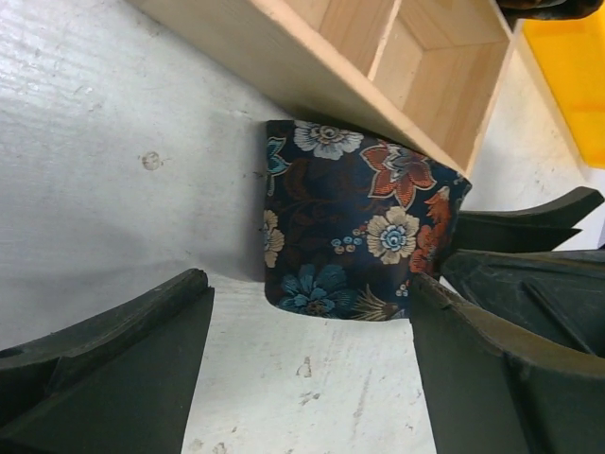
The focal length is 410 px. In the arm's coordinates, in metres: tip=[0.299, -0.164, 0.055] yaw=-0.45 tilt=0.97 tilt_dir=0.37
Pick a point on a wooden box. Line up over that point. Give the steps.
Wooden box: at (394, 71)
Where the gripper would land: (261, 261)
Gap right in the picture ≈ 0.100 m
Gap up in the picture ≈ 0.084 m
Picture right, in the arm's axes = (cos(yaw), sin(yaw)) = (cos(-0.45), sin(-0.45)) = (0.900, -0.435)
Picture up, in the arm's axes = (-sin(yaw), cos(yaw)) = (0.435, 0.900)
Move = gap right * picture right + gap up * picture up = 0.100 * (0.900, -0.435) + 0.084 * (0.435, 0.900) = (0.127, 0.032) m
Target = tip + move = (0.299, -0.164) + (0.127, 0.032) = (0.426, -0.132) m
Distance to move = sqrt(0.127^2 + 0.032^2) = 0.131 m
Already lined up (within 0.02 m)? 0.131 >= 0.02, so no
